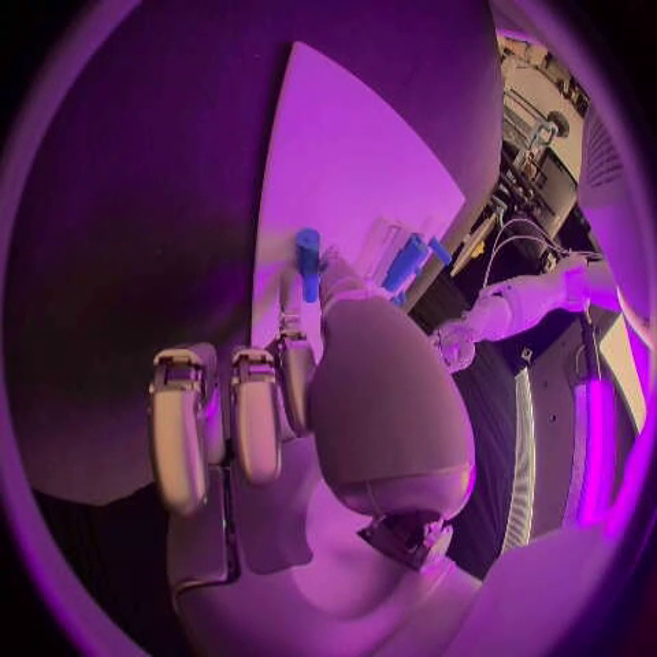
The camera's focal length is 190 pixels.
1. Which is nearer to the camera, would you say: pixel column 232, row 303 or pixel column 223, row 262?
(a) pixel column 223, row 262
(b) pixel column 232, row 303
(a)
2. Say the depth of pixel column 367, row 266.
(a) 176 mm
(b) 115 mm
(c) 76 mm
(a)
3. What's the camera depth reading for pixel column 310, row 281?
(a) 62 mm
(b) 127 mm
(b)
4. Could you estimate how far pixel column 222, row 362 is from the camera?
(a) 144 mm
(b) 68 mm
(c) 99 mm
(a)
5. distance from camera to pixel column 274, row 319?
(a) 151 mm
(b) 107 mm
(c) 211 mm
(a)
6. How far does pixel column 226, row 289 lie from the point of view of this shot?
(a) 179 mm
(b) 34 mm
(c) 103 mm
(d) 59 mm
(c)
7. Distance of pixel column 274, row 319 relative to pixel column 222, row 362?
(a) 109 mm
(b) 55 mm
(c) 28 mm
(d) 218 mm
(b)
